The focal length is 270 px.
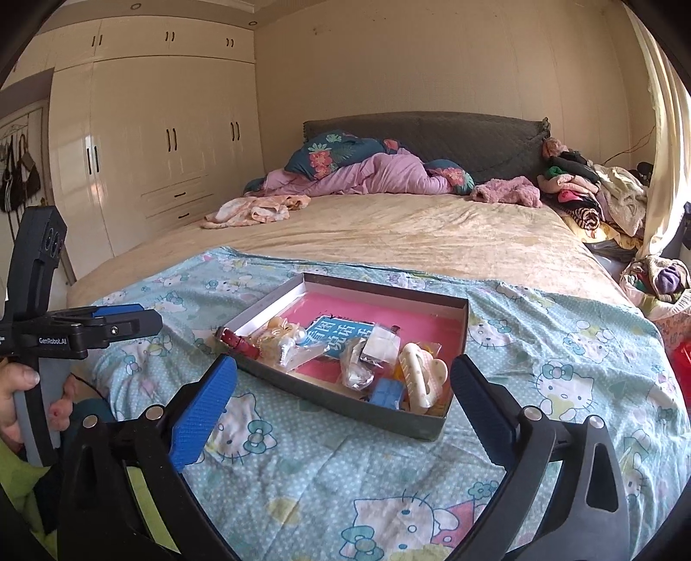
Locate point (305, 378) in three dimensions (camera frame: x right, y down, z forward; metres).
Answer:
(-0.045, 0.114, 0.303)

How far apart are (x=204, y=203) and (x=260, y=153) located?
0.979 m

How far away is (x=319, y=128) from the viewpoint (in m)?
2.194

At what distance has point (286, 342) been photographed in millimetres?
307

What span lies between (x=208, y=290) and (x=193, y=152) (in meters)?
2.226

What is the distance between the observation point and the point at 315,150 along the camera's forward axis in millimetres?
1427

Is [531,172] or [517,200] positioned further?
[531,172]

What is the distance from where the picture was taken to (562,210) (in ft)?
3.725

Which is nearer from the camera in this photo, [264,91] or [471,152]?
[471,152]

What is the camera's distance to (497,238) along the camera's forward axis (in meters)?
0.728

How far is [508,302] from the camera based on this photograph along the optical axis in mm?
410

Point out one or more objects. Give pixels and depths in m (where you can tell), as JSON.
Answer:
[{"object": "beige sheet", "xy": [410, 233], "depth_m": 0.792}, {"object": "blue printed card", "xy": [335, 332], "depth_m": 0.377}, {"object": "shallow grey box", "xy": [458, 341]}, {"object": "red watch strap", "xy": [238, 343], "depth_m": 0.275}]

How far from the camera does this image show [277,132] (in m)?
2.567

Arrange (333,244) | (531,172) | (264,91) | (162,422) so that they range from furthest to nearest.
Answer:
(264,91) > (531,172) > (333,244) > (162,422)

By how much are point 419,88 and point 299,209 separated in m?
1.648

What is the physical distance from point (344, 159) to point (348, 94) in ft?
3.949

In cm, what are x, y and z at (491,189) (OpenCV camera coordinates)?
(83.1, -52.8, 125.0)

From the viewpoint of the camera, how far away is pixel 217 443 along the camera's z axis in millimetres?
224
